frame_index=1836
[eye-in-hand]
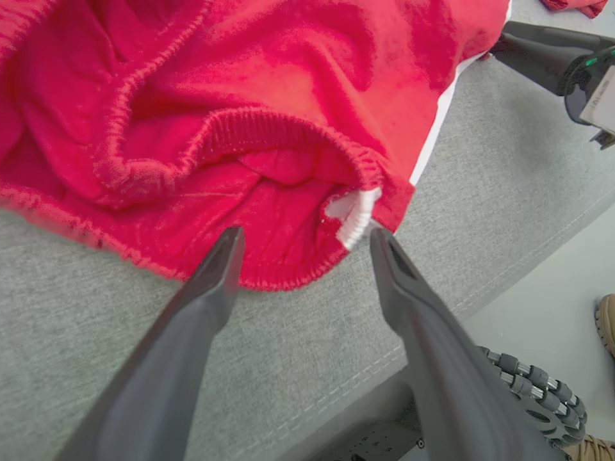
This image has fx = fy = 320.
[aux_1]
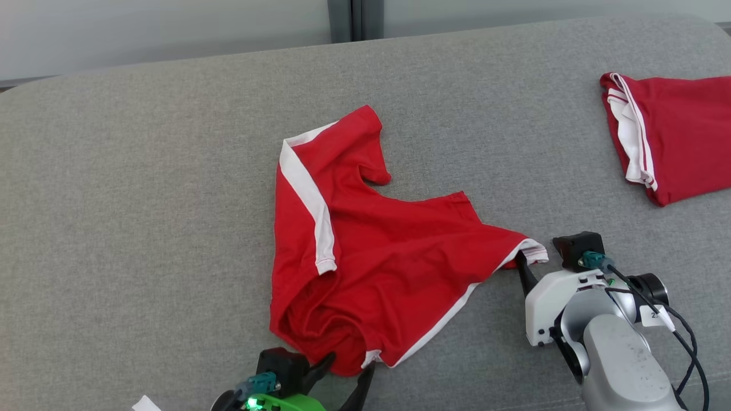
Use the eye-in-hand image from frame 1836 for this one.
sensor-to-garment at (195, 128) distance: 0.103 m
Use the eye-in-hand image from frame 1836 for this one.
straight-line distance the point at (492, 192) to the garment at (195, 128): 0.184 m
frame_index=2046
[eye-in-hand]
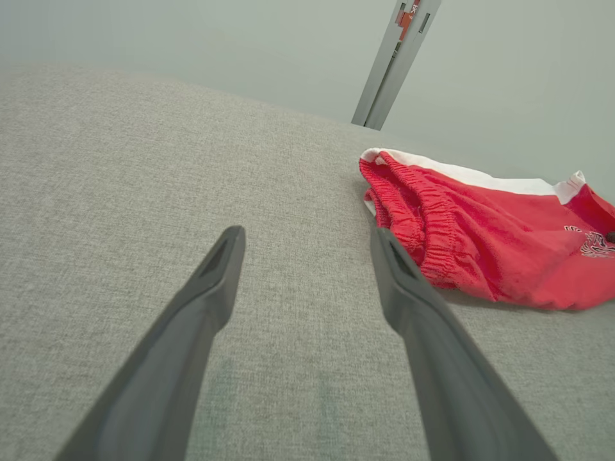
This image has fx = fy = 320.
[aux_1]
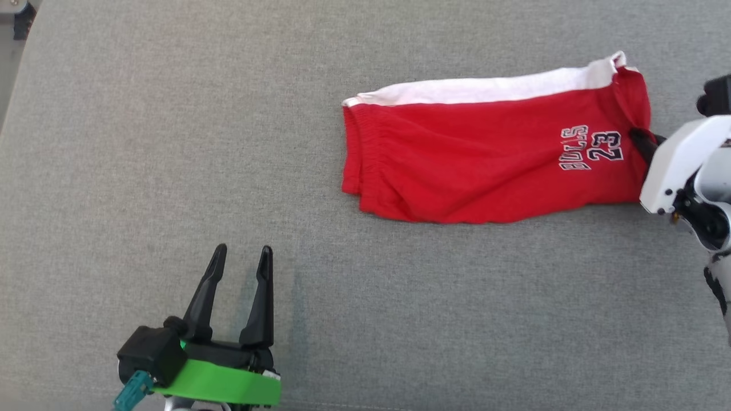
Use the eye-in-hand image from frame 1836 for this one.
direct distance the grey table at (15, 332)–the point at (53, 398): 0.023 m
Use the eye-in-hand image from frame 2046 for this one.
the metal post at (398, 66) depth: 0.641 m
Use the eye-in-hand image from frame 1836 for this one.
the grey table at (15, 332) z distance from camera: 0.088 m
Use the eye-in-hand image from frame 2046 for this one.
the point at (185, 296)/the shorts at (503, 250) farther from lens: the shorts at (503, 250)
